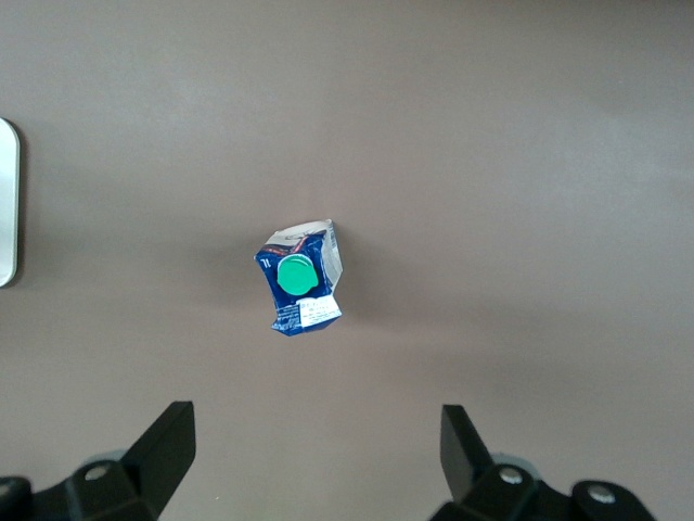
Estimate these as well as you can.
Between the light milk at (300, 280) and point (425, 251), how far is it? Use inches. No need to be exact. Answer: Around 9 in.
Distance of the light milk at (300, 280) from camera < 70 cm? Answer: yes
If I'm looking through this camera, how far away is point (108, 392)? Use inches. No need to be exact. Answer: About 23 in.
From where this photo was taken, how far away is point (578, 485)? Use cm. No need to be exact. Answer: I'd say 10 cm.
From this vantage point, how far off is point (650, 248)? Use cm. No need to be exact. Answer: 55 cm.
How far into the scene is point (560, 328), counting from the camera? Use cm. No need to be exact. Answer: 57 cm.
